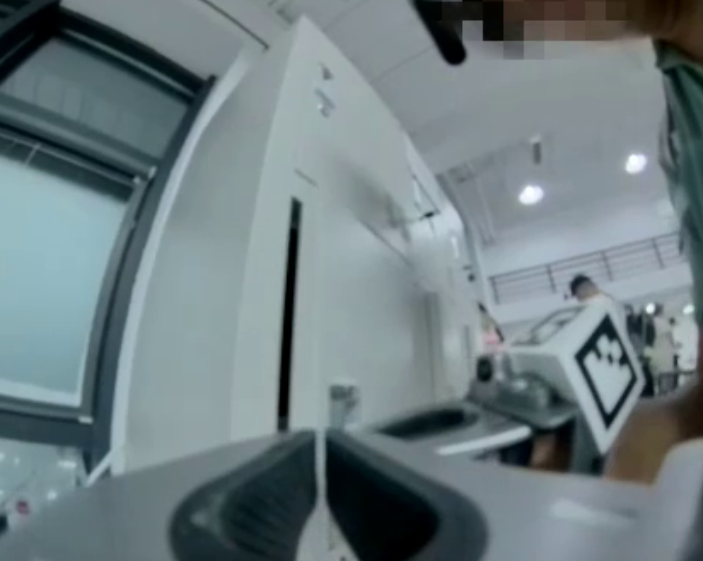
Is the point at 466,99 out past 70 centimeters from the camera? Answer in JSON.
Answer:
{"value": true}
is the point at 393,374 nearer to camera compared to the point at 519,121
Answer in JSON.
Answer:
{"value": true}
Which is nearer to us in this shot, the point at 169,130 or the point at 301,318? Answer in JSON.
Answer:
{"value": "point at 301,318"}
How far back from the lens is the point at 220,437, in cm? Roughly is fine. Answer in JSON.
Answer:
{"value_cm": 12}
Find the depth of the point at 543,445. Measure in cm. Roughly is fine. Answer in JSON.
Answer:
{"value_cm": 12}
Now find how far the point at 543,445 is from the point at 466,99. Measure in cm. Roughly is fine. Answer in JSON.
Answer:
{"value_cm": 199}
